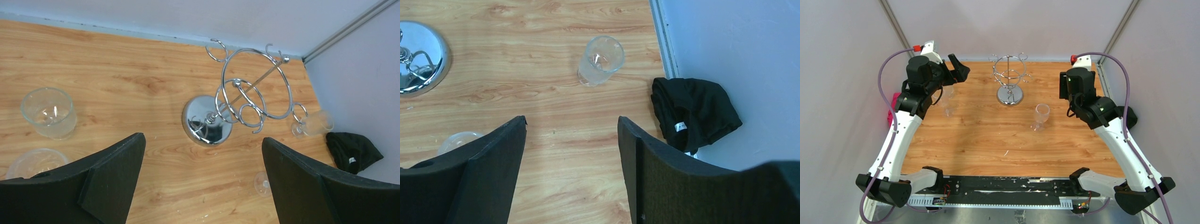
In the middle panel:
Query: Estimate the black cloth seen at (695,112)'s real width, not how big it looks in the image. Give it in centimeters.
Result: It's about 14.1 centimetres across.
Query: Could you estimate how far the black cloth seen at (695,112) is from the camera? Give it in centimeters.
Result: About 45.7 centimetres.
